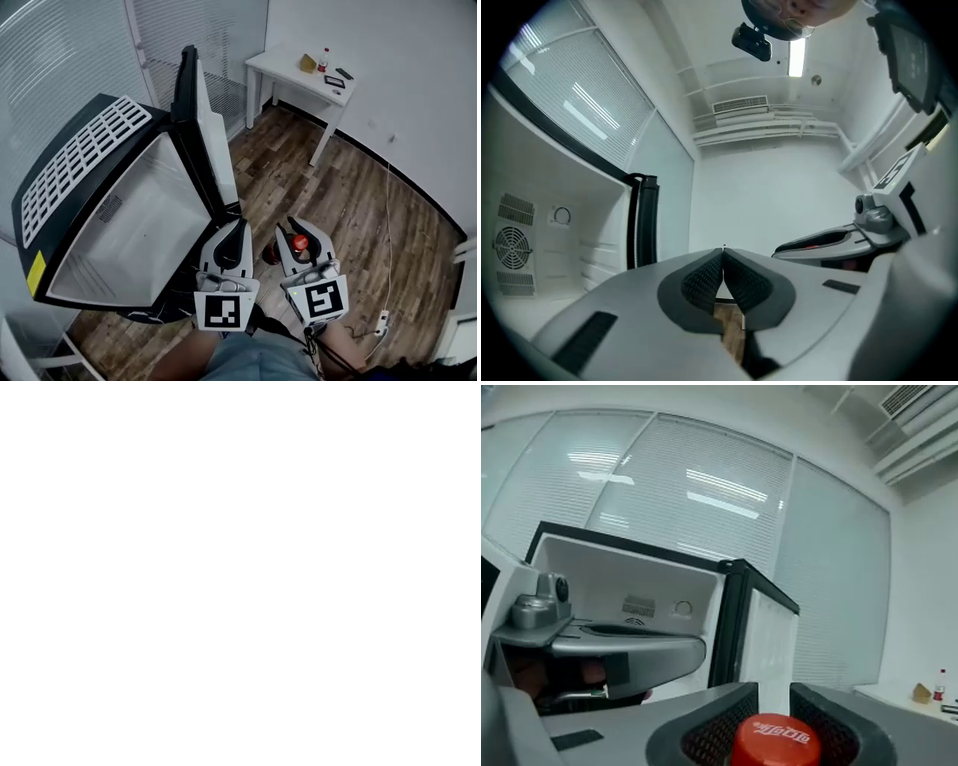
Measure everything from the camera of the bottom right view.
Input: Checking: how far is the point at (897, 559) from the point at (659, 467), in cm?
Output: 199.5 cm
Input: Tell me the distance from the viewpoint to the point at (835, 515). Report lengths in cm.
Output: 111.5 cm
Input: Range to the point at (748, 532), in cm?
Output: 103.4 cm
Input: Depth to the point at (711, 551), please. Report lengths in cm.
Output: 99.8 cm
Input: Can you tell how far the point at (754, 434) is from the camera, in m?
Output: 1.154 m
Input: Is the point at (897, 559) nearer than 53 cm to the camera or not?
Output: No
